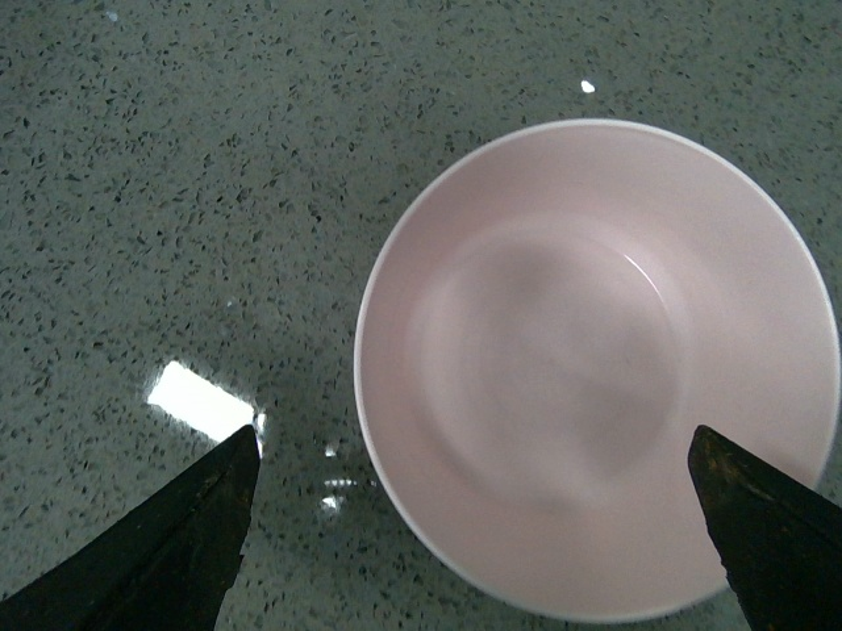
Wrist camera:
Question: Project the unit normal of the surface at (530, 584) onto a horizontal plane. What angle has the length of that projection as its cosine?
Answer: ~22°

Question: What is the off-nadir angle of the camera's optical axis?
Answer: ~7°

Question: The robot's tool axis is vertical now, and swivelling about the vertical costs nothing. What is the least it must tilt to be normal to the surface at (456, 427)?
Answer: ~0°

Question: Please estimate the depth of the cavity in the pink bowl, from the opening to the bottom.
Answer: ~0.04 m

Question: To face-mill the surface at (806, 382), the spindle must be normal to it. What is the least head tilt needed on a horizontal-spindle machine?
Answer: ~22°

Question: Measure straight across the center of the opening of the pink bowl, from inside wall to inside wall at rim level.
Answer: ~0.11 m

